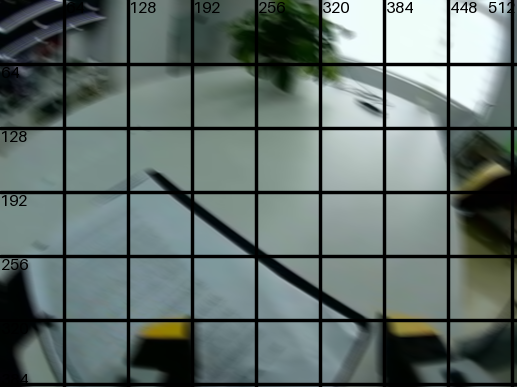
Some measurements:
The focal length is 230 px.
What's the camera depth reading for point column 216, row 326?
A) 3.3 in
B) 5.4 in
B
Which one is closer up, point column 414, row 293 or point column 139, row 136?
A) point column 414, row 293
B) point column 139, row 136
A
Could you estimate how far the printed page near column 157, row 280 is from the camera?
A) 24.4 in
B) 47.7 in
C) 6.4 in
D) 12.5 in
C
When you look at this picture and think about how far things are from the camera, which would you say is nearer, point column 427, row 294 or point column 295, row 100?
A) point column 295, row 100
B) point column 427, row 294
B
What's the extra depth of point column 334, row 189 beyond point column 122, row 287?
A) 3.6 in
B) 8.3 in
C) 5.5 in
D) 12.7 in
C
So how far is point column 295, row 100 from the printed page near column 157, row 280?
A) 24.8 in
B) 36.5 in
A
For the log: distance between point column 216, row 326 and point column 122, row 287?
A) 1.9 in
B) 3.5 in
B
